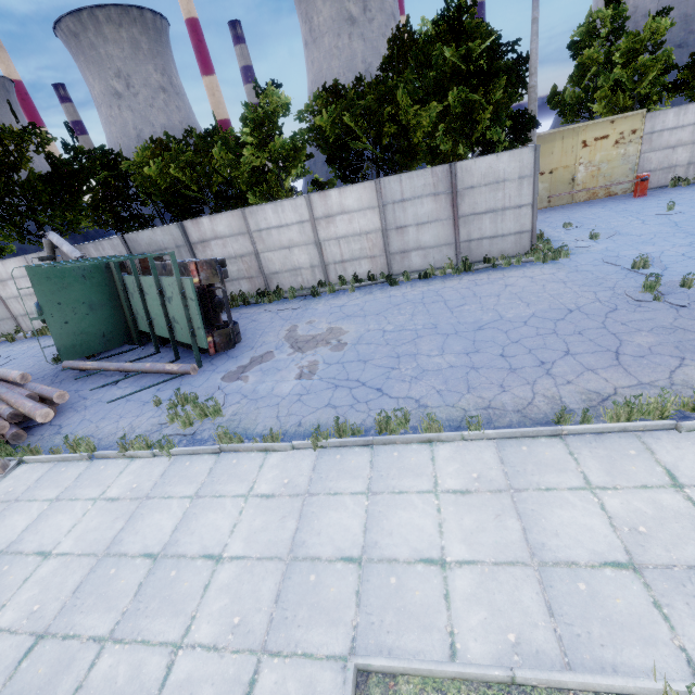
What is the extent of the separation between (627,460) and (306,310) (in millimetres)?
10261

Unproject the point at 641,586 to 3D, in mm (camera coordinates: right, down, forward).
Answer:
(3018, 2460, 3570)

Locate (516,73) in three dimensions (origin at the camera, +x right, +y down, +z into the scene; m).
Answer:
(8.05, -13.07, 16.56)

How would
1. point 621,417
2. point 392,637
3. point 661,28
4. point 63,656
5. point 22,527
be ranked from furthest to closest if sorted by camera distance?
1. point 661,28
2. point 22,527
3. point 621,417
4. point 63,656
5. point 392,637

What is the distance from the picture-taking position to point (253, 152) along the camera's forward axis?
14578 mm

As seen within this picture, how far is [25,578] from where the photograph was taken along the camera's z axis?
5145mm

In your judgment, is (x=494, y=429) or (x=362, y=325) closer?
(x=494, y=429)

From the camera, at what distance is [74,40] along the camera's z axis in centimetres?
7594

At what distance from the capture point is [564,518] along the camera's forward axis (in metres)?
4.34

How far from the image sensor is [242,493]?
5.75 meters

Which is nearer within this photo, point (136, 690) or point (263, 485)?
point (136, 690)

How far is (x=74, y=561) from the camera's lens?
206 inches

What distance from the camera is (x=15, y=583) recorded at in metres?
5.09

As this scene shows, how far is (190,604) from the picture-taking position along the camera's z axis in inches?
170

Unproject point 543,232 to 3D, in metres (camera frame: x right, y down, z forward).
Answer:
(8.18, -4.78, 14.51)

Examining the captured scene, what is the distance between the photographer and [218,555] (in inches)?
191

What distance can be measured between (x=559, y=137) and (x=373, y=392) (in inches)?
774

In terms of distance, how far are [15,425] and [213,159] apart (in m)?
13.6

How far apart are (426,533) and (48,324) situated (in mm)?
13459

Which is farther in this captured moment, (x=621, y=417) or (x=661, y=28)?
(x=661, y=28)

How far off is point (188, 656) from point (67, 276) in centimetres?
1254

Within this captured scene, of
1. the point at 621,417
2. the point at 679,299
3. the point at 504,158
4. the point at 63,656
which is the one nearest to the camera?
the point at 63,656

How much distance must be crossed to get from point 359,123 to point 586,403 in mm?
14498
